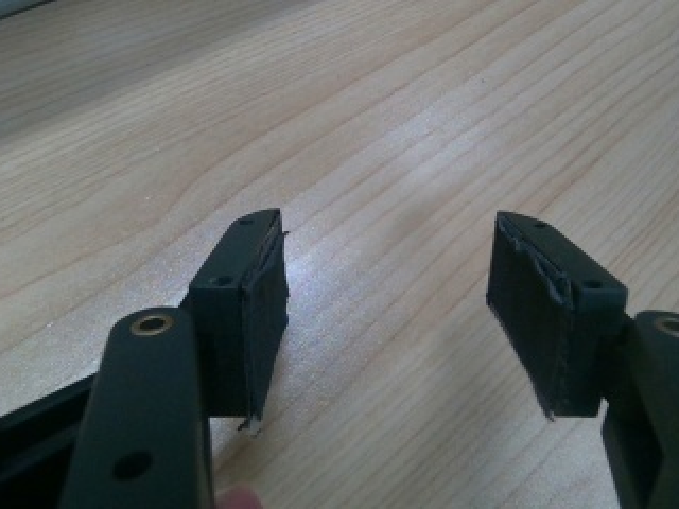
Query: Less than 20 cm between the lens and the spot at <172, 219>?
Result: Yep.
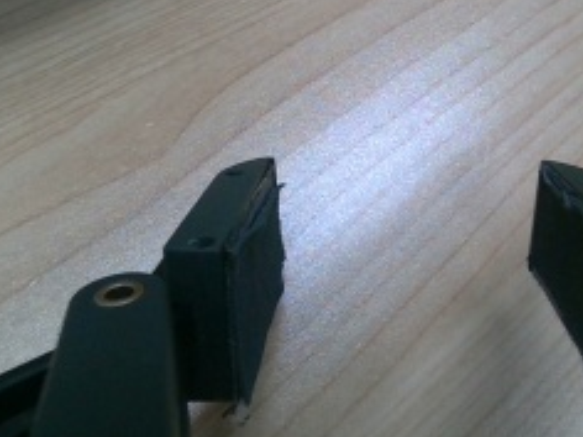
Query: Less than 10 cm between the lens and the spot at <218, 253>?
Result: Yep.
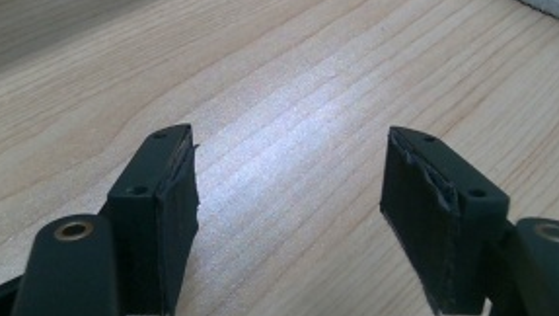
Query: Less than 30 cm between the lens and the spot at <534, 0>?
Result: Yep.
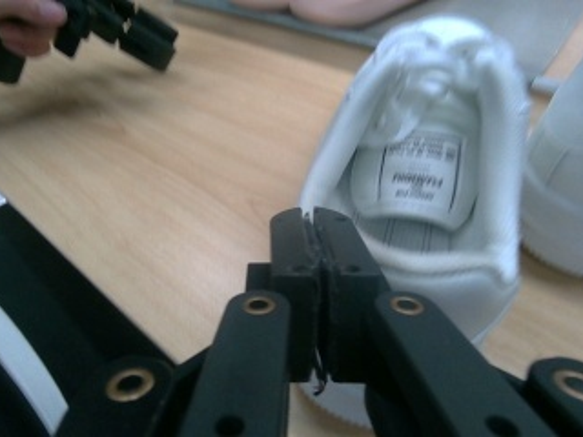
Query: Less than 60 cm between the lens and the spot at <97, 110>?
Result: Yep.
